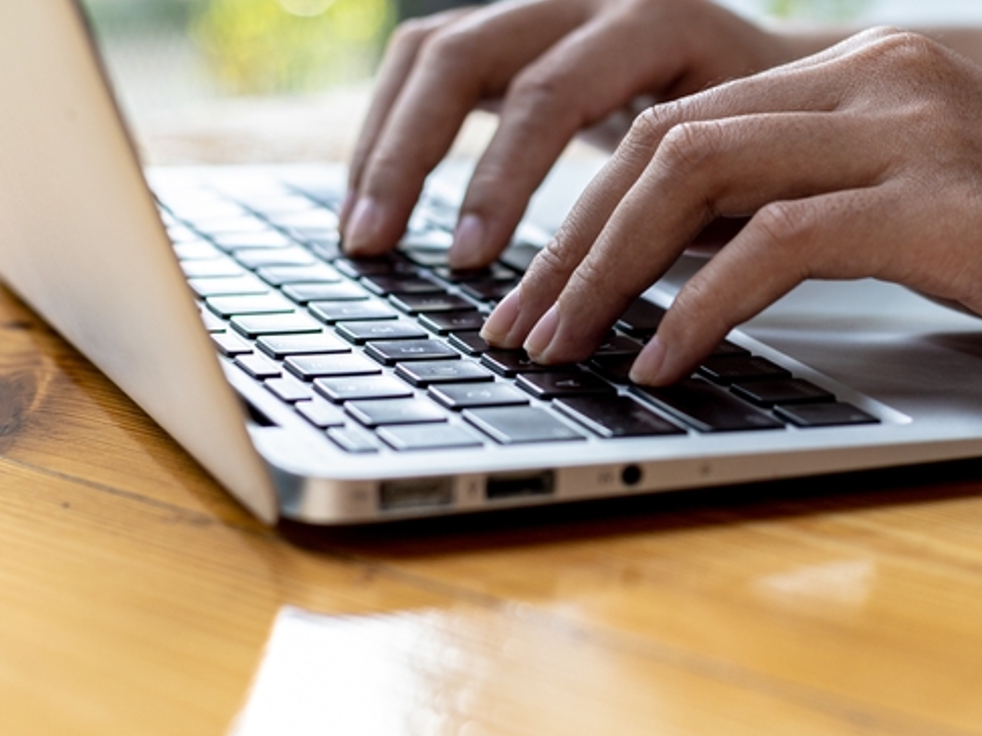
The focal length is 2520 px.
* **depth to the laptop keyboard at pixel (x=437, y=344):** 24.1 in
